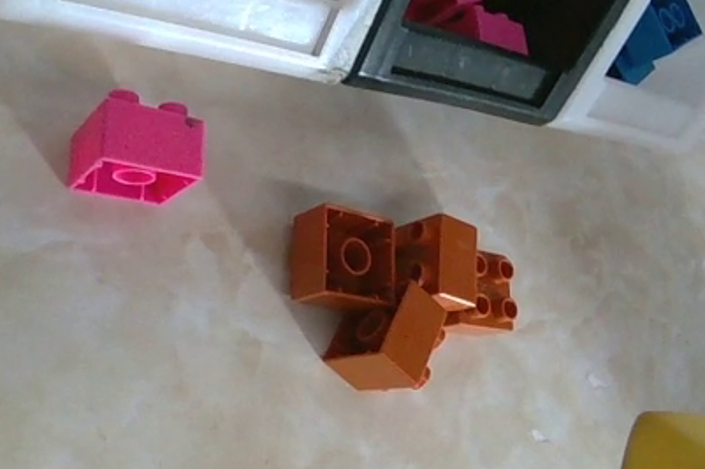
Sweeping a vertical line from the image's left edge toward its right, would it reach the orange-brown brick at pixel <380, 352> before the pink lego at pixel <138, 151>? no
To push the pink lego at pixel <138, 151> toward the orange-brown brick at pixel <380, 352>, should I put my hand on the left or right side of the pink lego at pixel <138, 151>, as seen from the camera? left
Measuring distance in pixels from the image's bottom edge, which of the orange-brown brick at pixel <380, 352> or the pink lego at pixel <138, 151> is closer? the orange-brown brick
